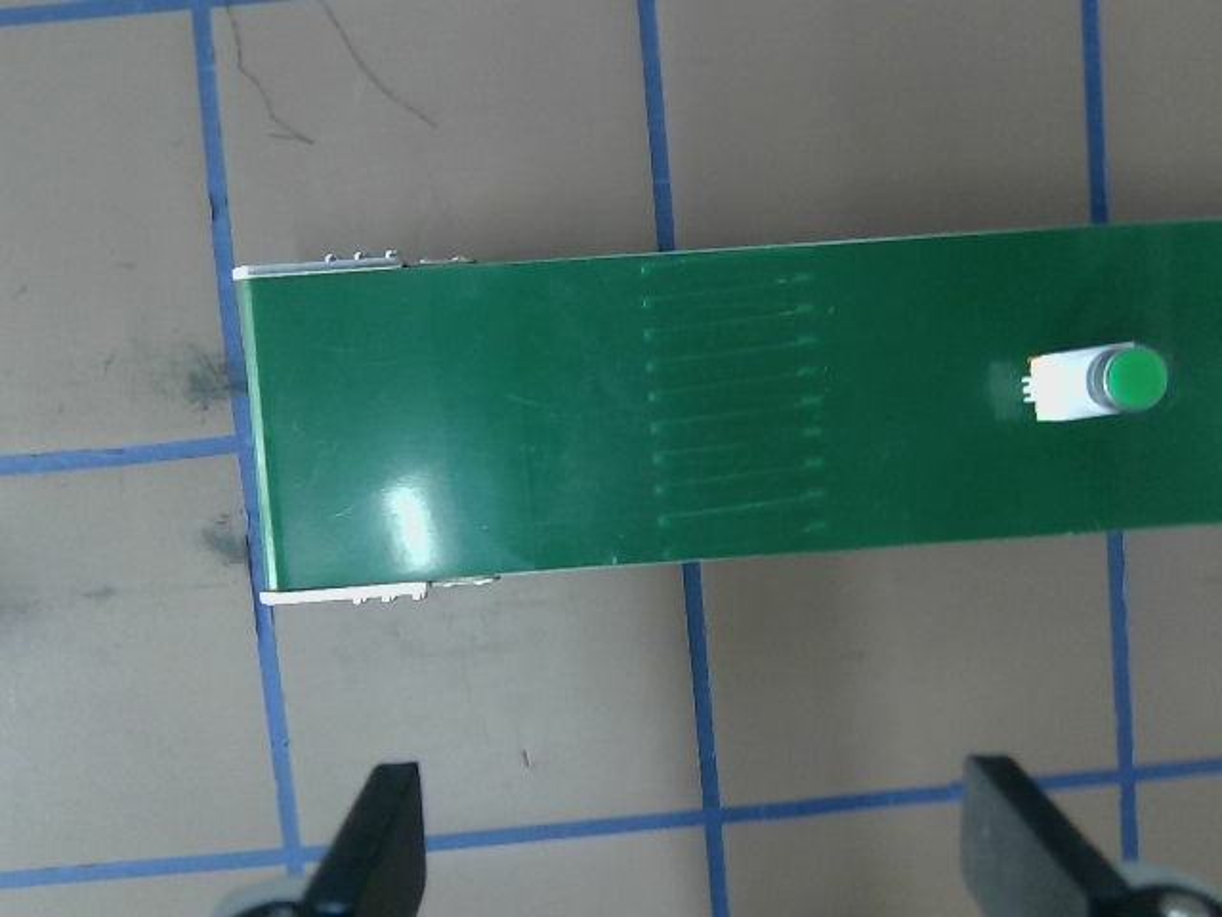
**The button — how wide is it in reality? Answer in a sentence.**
A grasp on the button requires a jaw opening of about 3.0cm.

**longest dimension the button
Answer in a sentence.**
Tip to tip, the button measures about 6.3cm.

